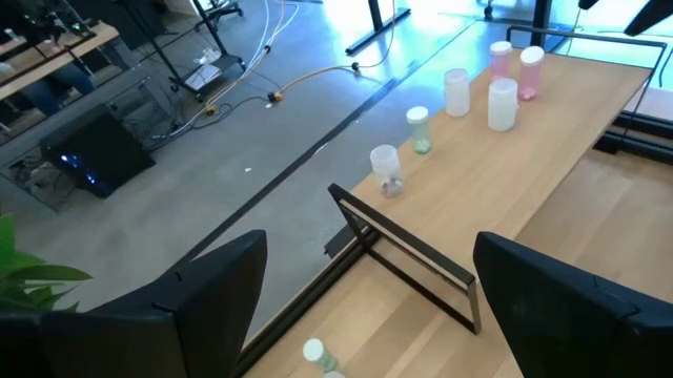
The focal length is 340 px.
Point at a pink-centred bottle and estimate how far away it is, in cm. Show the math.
Pixel: (533, 53)
Endpoints: (529, 100), (533, 46)
Apparent span = √((533 - 529)² + (100 - 46)²) = 54 px
True span ≈ 7.2 cm
Depth = focal length · true span / apparent span = 340 · 7.2 / 54 = 45.3 cm
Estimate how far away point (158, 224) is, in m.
2.105
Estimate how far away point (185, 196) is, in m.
2.208
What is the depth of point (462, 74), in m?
0.455
